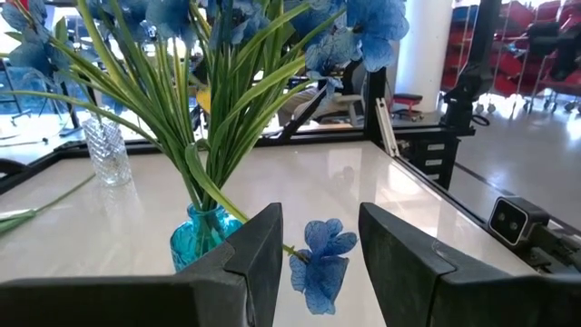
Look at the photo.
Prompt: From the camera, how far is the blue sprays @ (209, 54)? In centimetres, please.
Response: About 17.1 cm.

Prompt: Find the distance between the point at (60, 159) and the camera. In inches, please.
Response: It's 25.5 in away.

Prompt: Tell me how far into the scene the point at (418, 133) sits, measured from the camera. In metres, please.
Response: I'd estimate 0.742 m.

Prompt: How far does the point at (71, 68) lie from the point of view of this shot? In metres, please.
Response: It's 0.182 m away.

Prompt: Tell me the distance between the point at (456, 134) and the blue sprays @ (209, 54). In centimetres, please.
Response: Approximately 74.8 cm.

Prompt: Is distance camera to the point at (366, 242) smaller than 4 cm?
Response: no

